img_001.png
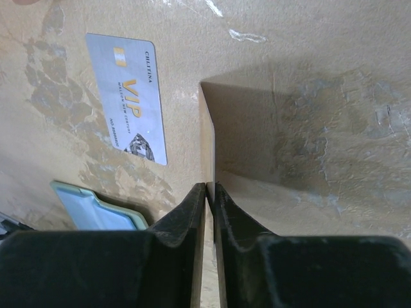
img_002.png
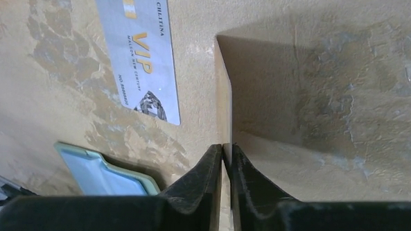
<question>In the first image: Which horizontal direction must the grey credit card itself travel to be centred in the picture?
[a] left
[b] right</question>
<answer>[b]</answer>
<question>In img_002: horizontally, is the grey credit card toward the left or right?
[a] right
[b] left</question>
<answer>[b]</answer>
